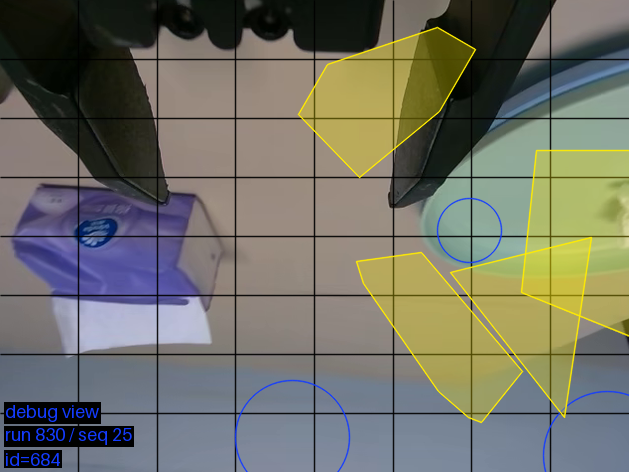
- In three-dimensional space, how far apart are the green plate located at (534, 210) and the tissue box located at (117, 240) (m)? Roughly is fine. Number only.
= 0.27
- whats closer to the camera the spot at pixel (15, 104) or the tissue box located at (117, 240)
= spot at pixel (15, 104)
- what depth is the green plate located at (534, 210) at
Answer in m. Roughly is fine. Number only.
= 0.24
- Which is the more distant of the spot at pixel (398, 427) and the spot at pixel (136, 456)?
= spot at pixel (398, 427)
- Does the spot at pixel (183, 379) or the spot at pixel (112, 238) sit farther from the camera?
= spot at pixel (183, 379)
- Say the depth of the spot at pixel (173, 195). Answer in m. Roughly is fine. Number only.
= 0.27
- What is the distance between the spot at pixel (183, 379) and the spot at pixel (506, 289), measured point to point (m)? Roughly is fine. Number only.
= 1.04
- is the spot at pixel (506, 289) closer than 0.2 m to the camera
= No
